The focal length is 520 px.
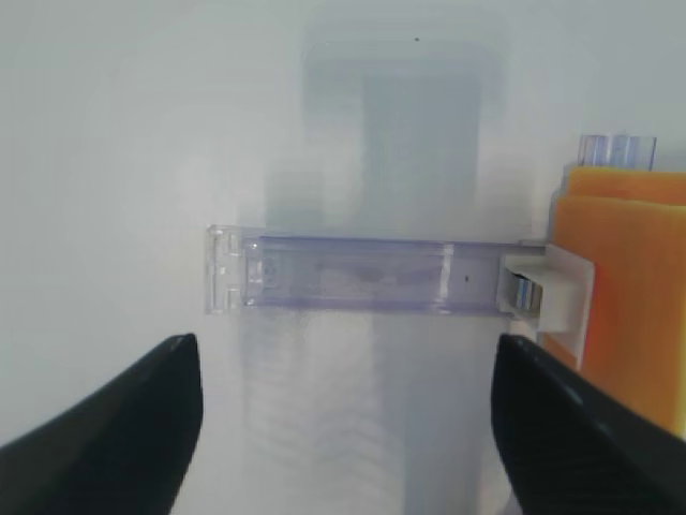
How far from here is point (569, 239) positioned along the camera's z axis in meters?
0.216

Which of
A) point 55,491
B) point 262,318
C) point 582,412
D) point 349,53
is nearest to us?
point 55,491

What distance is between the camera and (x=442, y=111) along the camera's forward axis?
9.07 inches

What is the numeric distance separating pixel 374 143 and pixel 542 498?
0.537 feet

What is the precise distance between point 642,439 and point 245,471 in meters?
0.225

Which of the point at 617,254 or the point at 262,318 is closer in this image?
the point at 617,254

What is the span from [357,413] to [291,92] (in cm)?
15.5

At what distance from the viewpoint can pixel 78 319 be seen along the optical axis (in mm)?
243

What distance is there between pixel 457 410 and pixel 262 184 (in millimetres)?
145

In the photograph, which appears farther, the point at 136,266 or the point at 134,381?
the point at 136,266

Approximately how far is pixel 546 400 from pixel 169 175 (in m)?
0.187

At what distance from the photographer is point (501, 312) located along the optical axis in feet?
0.819

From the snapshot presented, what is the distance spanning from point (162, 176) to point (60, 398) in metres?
0.117

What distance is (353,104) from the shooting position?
8.98 inches

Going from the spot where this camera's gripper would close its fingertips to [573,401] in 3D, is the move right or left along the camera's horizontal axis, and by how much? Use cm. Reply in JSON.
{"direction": "right", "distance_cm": 3.6}

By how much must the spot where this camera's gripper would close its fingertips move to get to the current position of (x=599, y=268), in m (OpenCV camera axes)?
(0.092, -0.015, 0.071)

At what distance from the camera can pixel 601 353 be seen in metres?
0.187

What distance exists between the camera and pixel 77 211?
0.234 m

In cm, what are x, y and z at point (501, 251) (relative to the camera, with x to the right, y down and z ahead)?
(7.2, 0.8, 24.3)

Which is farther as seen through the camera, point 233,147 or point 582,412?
point 233,147

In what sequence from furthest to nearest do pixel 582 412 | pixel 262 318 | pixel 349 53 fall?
pixel 262 318 → pixel 349 53 → pixel 582 412

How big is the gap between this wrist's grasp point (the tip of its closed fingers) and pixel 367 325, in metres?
0.129

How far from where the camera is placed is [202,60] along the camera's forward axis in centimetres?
22.2

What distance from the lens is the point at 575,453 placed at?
0.271ft

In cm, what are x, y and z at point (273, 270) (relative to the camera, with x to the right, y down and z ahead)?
(-3.3, 1.7, 24.2)

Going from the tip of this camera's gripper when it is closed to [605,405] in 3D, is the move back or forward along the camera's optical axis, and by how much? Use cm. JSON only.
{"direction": "back", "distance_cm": 3.5}

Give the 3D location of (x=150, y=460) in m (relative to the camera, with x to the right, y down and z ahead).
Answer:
(-0.034, 0.040, 0.093)
